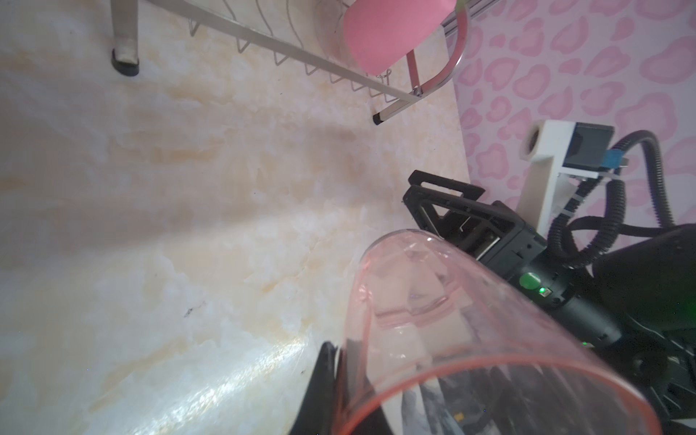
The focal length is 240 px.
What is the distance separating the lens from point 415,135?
47.9cm

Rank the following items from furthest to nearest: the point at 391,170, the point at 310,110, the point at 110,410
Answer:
1. the point at 391,170
2. the point at 310,110
3. the point at 110,410

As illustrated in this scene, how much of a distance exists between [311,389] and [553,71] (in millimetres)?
786

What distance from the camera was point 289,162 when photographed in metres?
0.274

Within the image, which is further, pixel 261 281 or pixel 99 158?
pixel 261 281

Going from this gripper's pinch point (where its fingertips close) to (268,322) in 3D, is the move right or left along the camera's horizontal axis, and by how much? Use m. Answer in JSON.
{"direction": "left", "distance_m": 0.067}

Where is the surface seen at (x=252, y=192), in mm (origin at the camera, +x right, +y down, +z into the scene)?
(-86, -23, 241)

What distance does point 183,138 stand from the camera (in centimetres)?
20.6

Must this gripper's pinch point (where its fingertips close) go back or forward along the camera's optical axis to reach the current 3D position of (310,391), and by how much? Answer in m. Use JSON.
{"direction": "back", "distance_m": 0.025}

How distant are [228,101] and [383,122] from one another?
25.3cm

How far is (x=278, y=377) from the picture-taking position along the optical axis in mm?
236

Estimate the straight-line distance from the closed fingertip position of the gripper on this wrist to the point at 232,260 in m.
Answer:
0.160

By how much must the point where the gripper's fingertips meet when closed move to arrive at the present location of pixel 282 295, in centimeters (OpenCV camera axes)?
(-5.7, 2.4, 15.5)

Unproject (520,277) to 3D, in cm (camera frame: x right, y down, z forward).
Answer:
(15.4, 4.8, 20.6)

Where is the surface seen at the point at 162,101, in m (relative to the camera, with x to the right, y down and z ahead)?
(-0.144, -0.089, 0.199)

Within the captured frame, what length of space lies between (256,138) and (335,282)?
0.583 feet

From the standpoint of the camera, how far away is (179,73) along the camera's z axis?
21.0 cm

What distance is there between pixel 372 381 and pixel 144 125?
229 millimetres

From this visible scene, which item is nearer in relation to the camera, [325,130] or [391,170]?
[325,130]

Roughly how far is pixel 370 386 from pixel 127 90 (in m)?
0.246

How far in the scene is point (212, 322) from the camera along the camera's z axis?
0.669ft

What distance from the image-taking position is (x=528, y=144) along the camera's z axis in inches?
8.40

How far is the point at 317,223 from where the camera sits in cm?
28.9

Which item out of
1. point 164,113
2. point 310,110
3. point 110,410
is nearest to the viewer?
point 110,410

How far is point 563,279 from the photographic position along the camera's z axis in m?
0.204

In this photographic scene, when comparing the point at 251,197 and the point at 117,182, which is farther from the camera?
the point at 251,197

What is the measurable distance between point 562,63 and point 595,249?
22.97 inches
